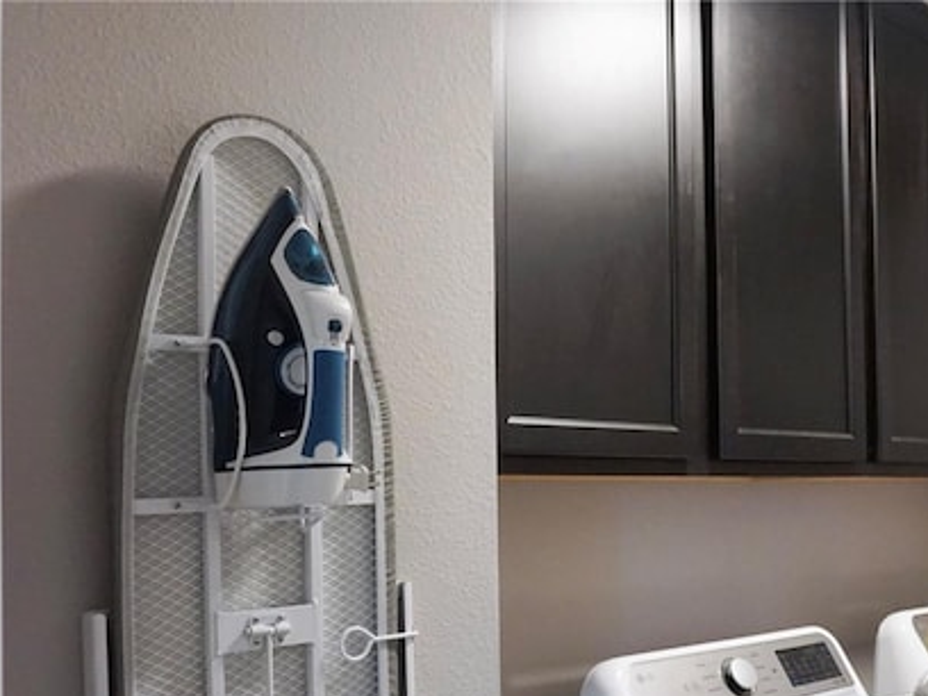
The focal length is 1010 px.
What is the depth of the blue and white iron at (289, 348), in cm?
94.3
